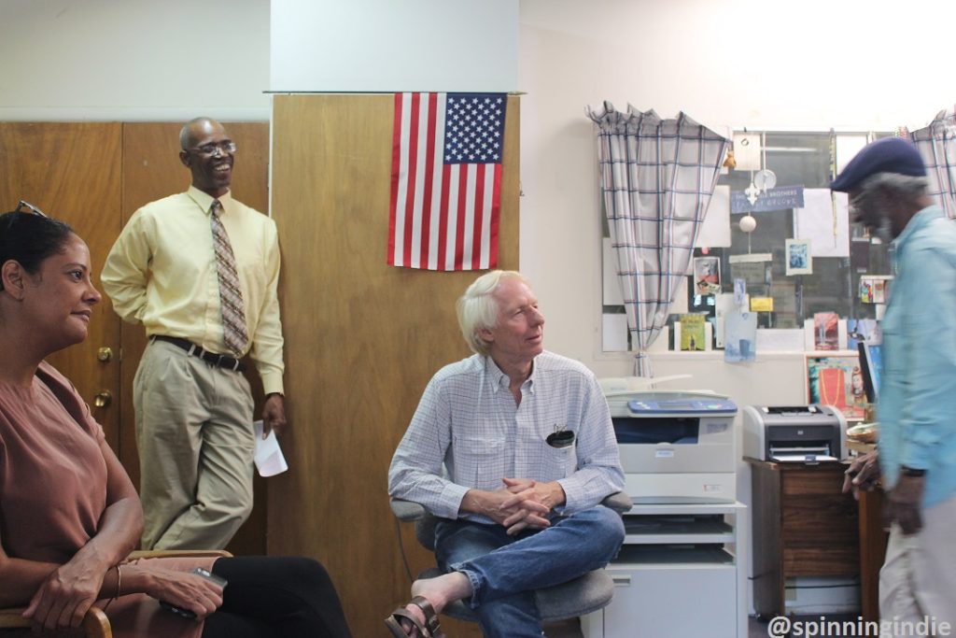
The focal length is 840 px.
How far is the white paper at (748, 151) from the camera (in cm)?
405.1
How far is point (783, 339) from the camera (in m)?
4.008
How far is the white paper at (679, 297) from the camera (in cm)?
401.6
